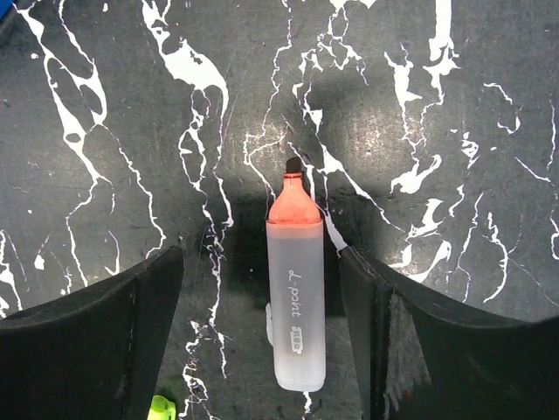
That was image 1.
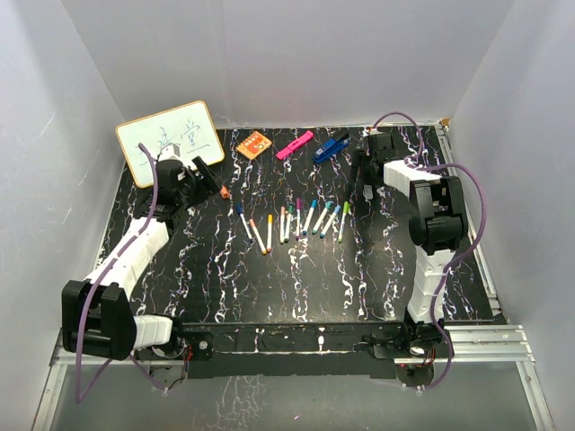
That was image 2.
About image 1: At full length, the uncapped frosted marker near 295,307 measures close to 4 in.
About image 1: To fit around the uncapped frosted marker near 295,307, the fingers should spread 1 in.
